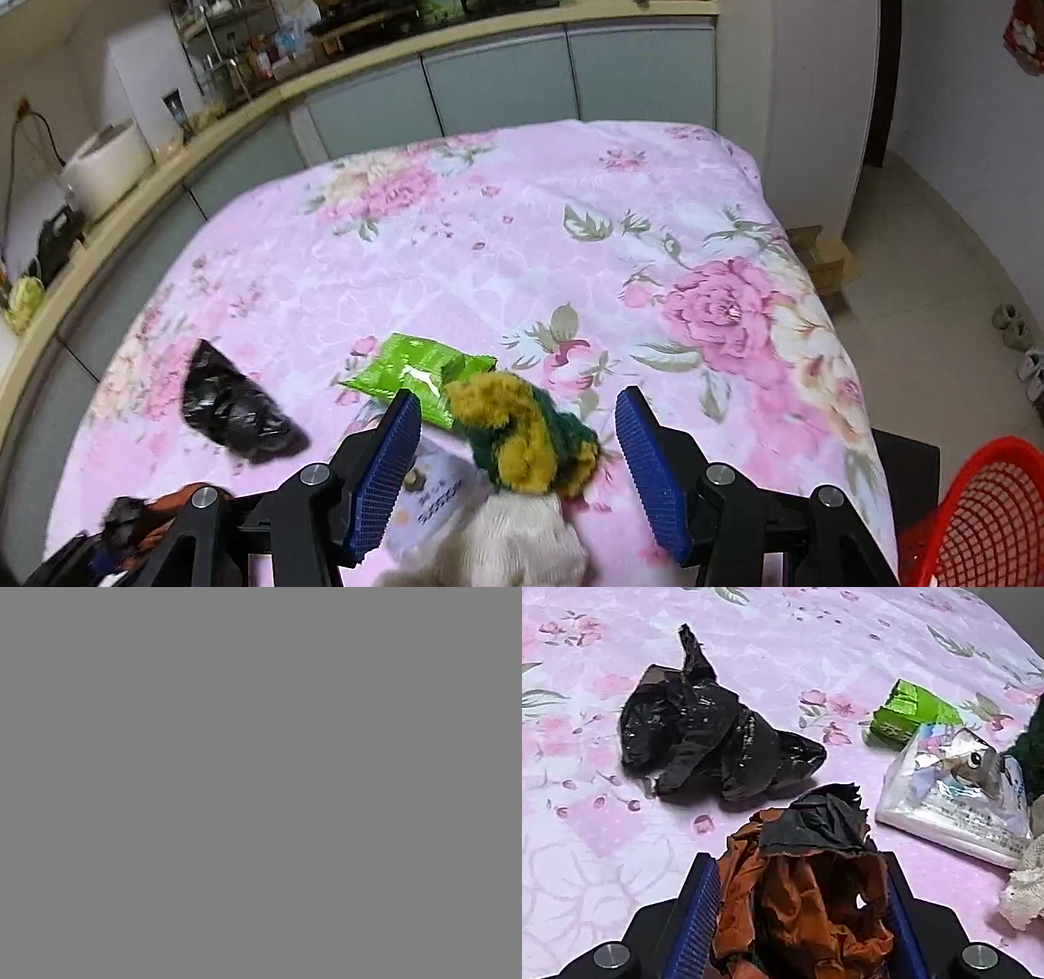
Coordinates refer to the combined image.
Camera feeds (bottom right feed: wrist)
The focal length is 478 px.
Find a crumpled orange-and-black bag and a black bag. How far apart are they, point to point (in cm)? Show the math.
Crumpled orange-and-black bag: at (818, 957), depth ≈ 9.5 cm
Black bag: at (714, 741), depth ≈ 16.9 cm
Difference in the image plane ≈ 5.8 cm
Depth difference = 16.9 − 9.5 = 7.4 cm
Straight-line distance = √(difference in the image plane² + depth difference²) = √(5.8² + 7.4²) = 9.4 cm
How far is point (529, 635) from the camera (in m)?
0.246
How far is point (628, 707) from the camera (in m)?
0.181
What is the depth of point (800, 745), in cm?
19.7
